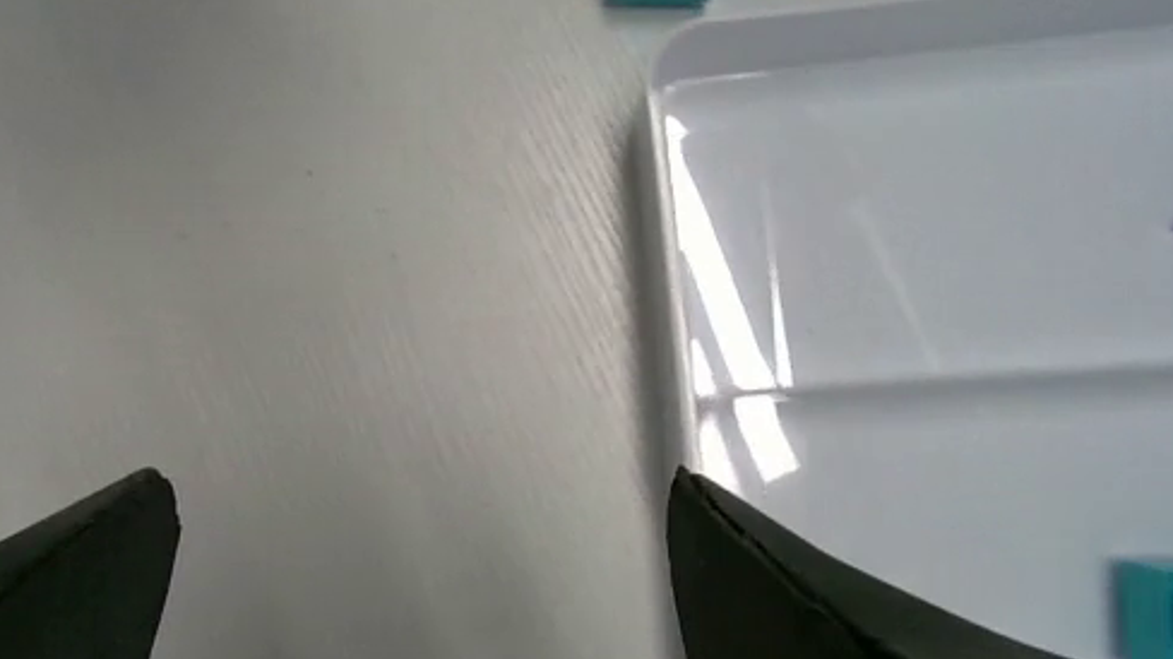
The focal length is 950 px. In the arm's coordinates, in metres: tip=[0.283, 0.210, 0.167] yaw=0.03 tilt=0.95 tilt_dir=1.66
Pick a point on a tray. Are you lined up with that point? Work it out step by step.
Tray: at (943, 328)
Spot straight below the gripper: (476, 469)
Error right in the image ≈ 0.145 m
Error up in the image ≈ 0.046 m
Image right, in the arm's axes = (cos(yaw), sin(yaw)) = (cos(0.03), sin(0.03)) = (1.000, 0.030)
Image up, in the arm's axes = (-sin(yaw), cos(yaw)) = (-0.030, 1.000)
Move = error right × image right + error up × image up = 0.145 × (1.000, 0.030) + 0.046 × (-0.030, 1.000) = (0.144, 0.050) m
Goal = tip + move = (0.283, 0.210) + (0.144, 0.050) = (0.427, 0.260) m
Distance to move = √(0.144² + 0.050²) = 0.152 m
Lined up (within 0.02 m)? 0.152 ≥ 0.02, so no
